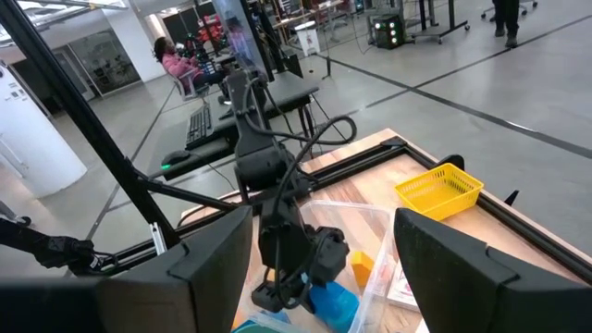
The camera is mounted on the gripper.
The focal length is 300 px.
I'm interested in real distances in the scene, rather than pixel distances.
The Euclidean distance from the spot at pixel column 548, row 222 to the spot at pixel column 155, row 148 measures 2.00 m.
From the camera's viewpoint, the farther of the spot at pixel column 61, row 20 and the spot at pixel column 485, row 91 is the spot at pixel column 61, row 20.
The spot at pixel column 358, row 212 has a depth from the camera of 0.56 m.
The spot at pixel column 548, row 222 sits 1.53 m from the camera.
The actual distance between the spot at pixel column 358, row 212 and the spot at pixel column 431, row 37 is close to 4.87 m.
